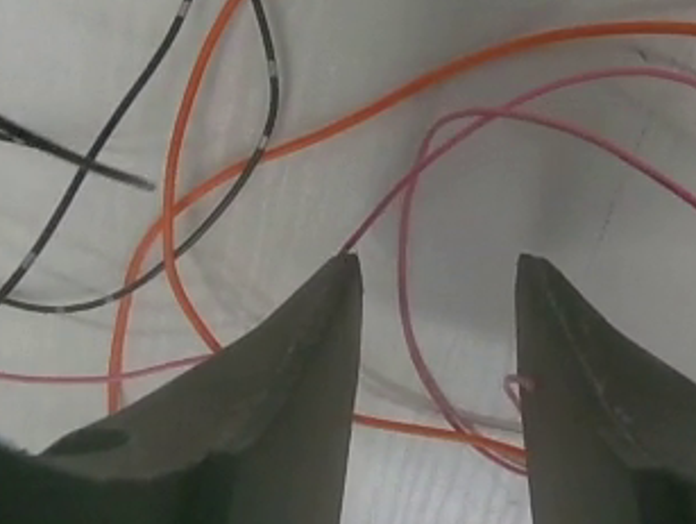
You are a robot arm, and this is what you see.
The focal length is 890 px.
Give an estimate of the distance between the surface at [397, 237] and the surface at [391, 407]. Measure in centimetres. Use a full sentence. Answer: From the surface at [397, 237] to the surface at [391, 407] it is 3.7 centimetres.
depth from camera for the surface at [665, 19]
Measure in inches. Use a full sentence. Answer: The surface at [665, 19] sits 5.4 inches from the camera.
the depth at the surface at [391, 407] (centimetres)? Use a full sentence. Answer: The estimated depth of the surface at [391, 407] from the camera is 18.0 centimetres.
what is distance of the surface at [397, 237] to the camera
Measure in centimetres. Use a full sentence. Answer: The z-distance from the camera to the surface at [397, 237] is 16.6 centimetres.
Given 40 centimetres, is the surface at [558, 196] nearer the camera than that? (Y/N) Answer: Y
